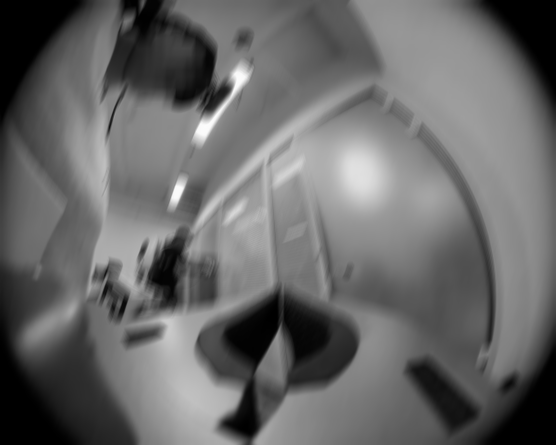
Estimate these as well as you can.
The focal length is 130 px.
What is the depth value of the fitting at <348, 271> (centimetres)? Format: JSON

{"estimate_cm": 63.5}

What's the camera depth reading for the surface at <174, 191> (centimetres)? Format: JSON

{"estimate_cm": 245.4}

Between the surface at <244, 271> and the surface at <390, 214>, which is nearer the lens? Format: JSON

{"estimate": "surface at <390, 214>"}

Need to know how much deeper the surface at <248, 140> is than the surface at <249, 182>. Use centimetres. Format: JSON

{"estimate_cm": 37.3}

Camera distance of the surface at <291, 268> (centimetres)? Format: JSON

{"estimate_cm": 90.6}

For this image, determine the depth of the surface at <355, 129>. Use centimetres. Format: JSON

{"estimate_cm": 75.2}

